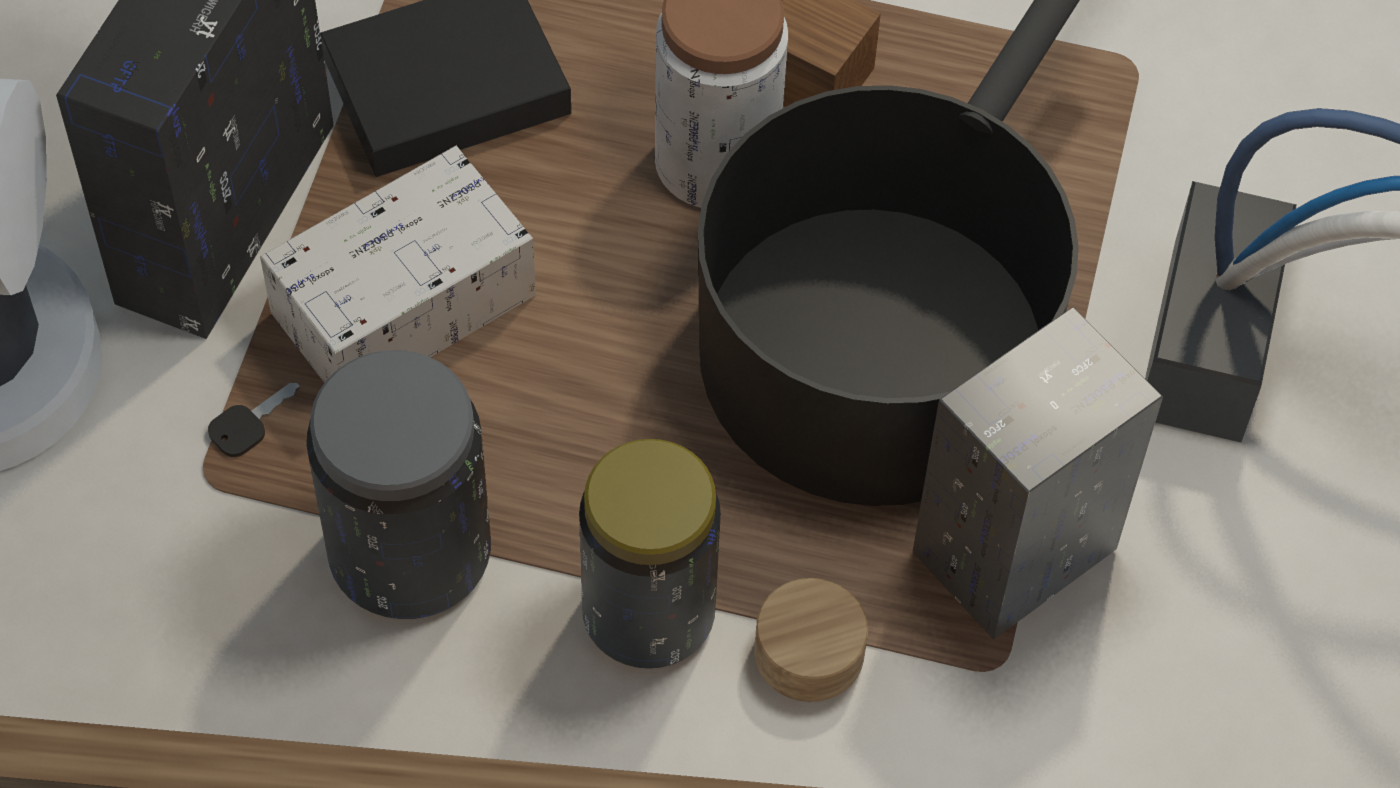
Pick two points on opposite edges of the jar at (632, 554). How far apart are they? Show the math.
Actual size: about 6.8 cm
Edge pixels: (580, 554), (718, 554)
Size in pixels = 718 - 580 = 138 px
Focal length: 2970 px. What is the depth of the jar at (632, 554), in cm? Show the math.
Depth = focal length * actual size / size in pixels = 2970 * 6.8 / 138 = 146.3 cm
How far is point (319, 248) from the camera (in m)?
1.614
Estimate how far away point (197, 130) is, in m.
1.533
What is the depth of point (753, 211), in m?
1.654
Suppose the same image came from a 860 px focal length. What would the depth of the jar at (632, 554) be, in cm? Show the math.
Depth = focal length * actual size / size in pixels = 860 * 6.8 / 138 = 42.4 cm
